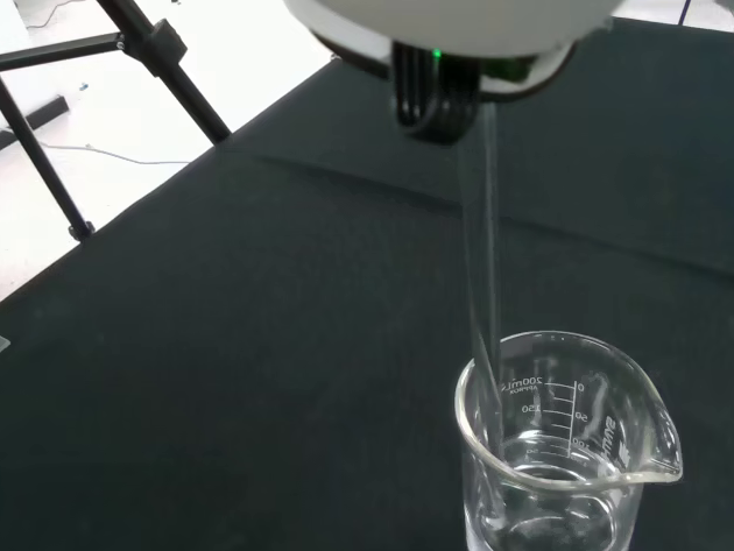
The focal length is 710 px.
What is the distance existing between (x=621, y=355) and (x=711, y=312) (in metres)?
0.173

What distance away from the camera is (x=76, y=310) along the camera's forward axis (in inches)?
18.14

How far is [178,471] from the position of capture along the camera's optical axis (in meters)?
0.358

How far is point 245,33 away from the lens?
8.960 feet

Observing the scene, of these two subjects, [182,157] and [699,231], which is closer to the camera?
[699,231]

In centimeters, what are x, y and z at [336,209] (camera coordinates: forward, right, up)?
(51.3, -2.2, 4.8)

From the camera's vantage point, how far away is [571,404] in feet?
0.944

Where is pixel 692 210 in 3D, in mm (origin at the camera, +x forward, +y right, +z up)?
(468, 212, 43)

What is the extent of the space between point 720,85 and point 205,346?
459 mm

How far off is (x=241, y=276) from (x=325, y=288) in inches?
2.34

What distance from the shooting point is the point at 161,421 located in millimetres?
383

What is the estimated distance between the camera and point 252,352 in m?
0.414

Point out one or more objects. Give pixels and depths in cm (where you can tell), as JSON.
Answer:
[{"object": "beaker", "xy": [565, 464]}, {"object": "rod", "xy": [482, 252], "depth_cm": 45.5}]

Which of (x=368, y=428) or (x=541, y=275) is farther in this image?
(x=541, y=275)

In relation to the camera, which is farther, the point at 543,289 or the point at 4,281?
the point at 4,281

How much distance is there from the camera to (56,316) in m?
0.458

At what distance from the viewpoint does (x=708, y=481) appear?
0.323 metres

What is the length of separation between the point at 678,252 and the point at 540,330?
10.9 centimetres
